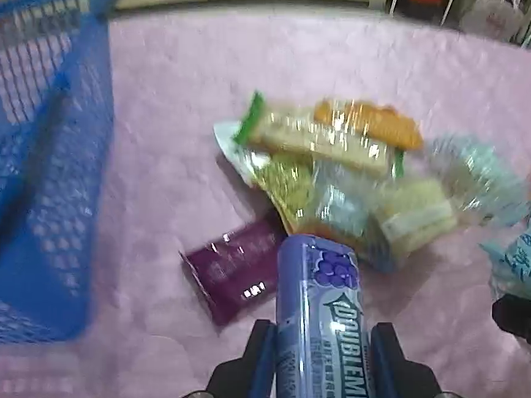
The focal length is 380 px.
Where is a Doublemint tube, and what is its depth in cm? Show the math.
Pixel: (325, 355)
Endpoints: (275, 352), (366, 352)
Size in the image = 366 - 275 = 91 px
Actual size: about 2.7 cm
Distance = focal length * actual size / size in the image = 380 * 2.7 / 91 = 11.3 cm
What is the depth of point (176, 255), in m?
0.249
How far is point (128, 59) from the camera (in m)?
0.370
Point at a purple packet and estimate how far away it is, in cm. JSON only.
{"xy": [233, 272], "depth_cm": 24.0}
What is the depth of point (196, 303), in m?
0.232
